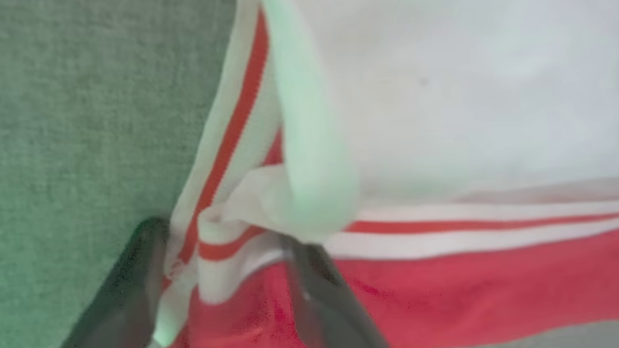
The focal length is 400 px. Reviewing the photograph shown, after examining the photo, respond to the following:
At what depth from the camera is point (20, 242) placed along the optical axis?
0.083 metres

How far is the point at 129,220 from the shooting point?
0.298 feet

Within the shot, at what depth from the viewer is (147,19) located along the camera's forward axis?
77 mm

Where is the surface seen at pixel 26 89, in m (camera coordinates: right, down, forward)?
(-0.057, -0.017, 0.073)

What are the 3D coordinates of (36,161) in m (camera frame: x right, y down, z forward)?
(-0.059, -0.003, 0.078)

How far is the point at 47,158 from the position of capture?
7.9 centimetres

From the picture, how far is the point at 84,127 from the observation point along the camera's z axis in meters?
0.080

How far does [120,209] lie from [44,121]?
26 millimetres

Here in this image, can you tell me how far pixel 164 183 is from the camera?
0.297 ft

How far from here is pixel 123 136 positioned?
0.083 meters

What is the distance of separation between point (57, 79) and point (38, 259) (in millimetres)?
44

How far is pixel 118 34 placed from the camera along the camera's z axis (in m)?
0.076

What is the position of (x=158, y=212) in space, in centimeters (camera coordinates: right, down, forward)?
(-3.6, 1.0, 9.2)

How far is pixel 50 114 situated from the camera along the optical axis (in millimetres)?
76
